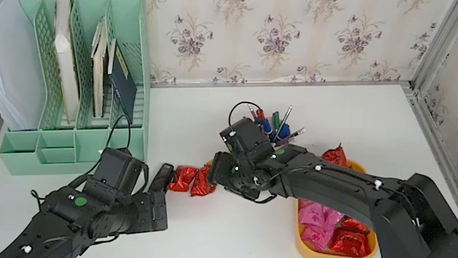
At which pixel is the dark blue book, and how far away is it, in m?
(121, 78), 1.127 m
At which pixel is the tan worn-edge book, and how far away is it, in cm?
(98, 53), 100.4 cm
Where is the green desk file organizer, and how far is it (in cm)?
(92, 58), 99.9 cm
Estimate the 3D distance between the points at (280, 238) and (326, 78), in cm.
54.5
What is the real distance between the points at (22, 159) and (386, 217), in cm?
80.0
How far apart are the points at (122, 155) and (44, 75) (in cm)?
53.4
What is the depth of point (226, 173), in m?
0.856
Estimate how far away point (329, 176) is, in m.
0.613
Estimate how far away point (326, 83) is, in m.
1.278
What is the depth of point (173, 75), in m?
1.252
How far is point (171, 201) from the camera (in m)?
0.996
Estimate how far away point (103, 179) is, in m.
0.626
